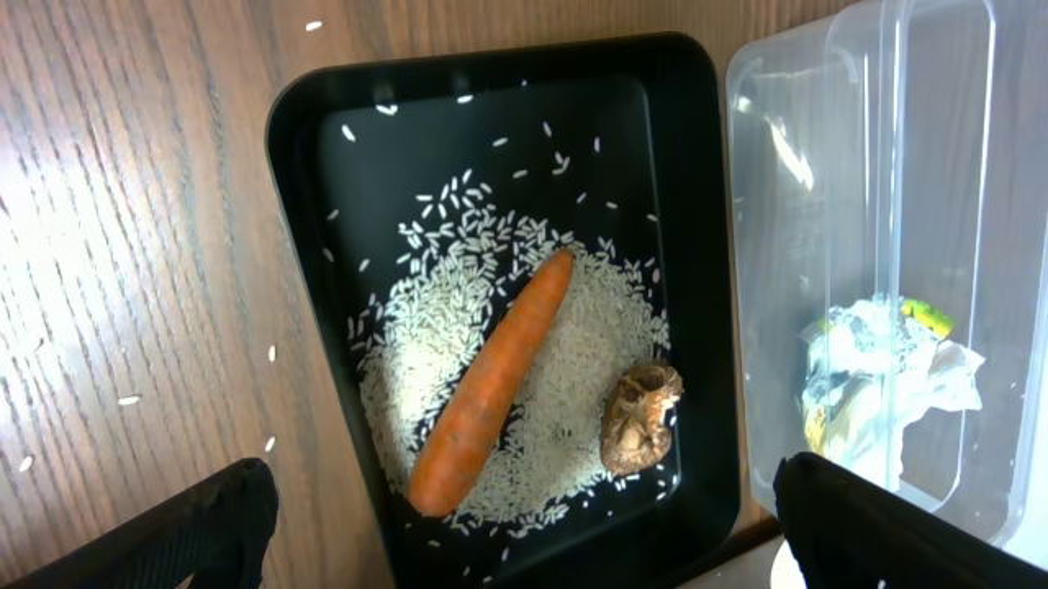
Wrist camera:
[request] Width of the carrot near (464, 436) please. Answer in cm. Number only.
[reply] 2.3
